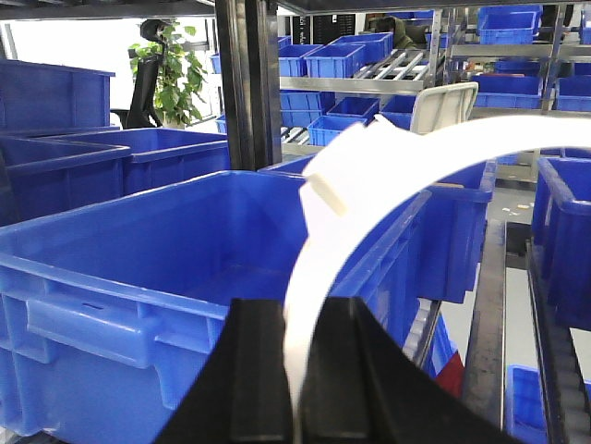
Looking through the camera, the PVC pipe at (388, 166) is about 100 millimeters away.
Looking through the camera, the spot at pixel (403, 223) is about 446 millimeters away.
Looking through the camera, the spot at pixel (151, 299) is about 259 millimeters away.
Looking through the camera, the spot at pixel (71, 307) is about 290 millimeters away.
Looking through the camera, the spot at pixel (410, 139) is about 102 millimeters away.
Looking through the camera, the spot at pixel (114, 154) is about 803 millimeters away.
